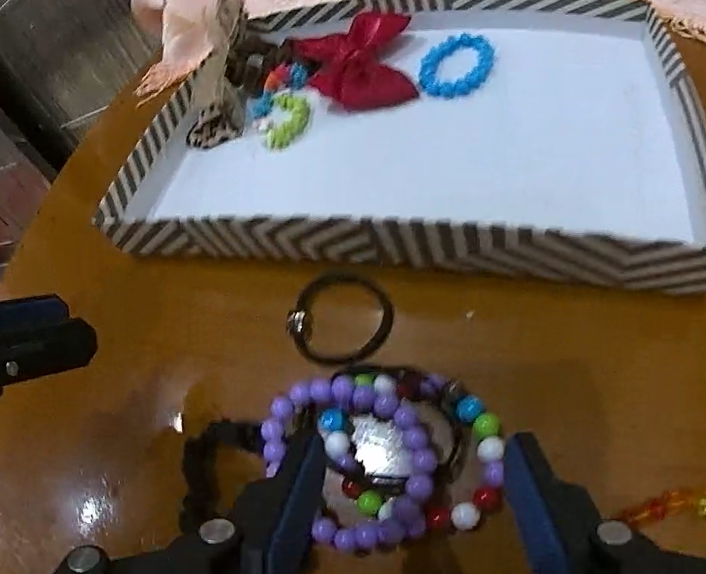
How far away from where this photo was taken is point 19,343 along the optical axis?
0.430ft

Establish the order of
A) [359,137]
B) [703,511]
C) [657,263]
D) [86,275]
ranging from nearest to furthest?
[703,511]
[657,263]
[359,137]
[86,275]

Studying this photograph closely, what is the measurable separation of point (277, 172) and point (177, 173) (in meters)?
0.089

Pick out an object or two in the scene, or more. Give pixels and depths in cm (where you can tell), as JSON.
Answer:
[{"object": "multicoloured bead bracelet", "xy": [475, 472]}, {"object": "purple bead bracelet", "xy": [353, 465]}, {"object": "striped tray", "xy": [414, 248], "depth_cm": 19.0}]

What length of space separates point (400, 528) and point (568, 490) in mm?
79

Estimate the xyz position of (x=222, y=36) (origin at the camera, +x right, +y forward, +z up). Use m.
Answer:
(-0.104, 0.310, 0.191)

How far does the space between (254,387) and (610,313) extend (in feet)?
0.515

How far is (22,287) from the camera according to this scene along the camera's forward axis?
326mm

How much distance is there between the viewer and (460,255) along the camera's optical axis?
18.4 centimetres

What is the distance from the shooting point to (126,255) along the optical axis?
28.7 centimetres

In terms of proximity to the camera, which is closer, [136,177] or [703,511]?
[703,511]

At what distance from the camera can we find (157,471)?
0.641 ft

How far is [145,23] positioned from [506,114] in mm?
523

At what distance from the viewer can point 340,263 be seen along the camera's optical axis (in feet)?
0.733

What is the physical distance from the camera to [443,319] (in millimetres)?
191

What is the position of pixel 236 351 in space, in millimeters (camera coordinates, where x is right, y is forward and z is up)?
(-56, 216, -30)

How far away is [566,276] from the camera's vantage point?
0.175 m

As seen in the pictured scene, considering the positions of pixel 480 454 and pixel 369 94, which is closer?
pixel 480 454
